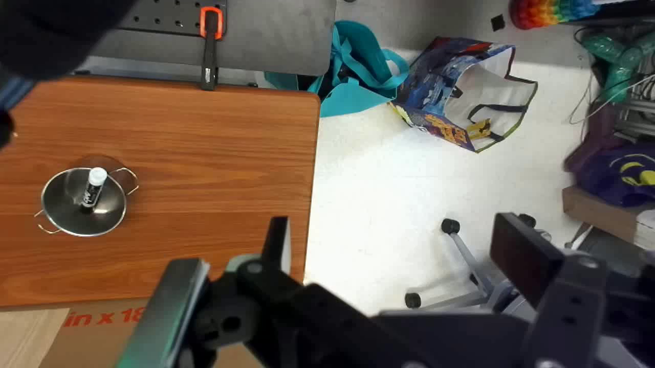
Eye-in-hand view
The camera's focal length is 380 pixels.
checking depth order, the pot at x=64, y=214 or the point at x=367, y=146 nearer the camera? pot at x=64, y=214
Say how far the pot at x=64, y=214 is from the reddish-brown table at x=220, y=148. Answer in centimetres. 22
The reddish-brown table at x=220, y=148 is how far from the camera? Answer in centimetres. 55
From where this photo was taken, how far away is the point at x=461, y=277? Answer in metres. 1.68
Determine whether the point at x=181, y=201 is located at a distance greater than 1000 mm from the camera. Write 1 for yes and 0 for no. 0
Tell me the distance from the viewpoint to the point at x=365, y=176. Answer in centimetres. 141
